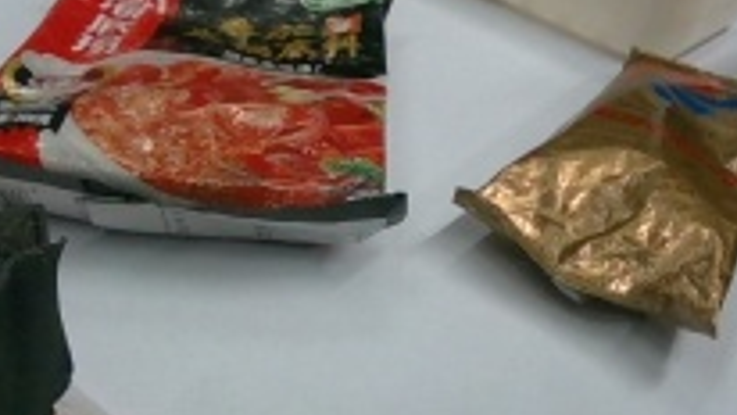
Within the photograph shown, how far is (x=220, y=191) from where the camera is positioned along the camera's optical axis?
0.233 metres

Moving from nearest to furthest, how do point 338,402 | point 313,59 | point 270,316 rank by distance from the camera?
point 338,402, point 270,316, point 313,59

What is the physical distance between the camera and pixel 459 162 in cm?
32.1

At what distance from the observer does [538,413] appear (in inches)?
8.73

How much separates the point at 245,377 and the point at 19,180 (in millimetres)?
88

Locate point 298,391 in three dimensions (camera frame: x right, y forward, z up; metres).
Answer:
(-0.020, 0.215, -0.051)

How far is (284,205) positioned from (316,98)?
0.062 metres

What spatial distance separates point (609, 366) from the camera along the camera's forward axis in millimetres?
241

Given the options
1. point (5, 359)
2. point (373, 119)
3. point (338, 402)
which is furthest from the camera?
point (373, 119)

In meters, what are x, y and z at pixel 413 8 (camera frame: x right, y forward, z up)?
(0.025, 0.441, 0.112)

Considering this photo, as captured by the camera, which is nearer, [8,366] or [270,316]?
[8,366]

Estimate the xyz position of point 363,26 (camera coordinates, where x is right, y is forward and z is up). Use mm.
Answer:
(-3, 355, 82)

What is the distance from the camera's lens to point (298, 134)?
25.6 centimetres

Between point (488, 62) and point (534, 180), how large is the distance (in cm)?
14.7

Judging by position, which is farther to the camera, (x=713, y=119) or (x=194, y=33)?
(x=194, y=33)

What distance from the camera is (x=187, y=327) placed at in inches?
8.98

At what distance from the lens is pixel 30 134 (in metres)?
0.230

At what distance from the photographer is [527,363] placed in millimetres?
236

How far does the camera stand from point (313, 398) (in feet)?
0.701

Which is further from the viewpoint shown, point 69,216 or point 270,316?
point 69,216

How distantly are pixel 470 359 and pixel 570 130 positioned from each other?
0.107 m

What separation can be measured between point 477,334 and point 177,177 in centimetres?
10.4

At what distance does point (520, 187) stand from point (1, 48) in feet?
0.778
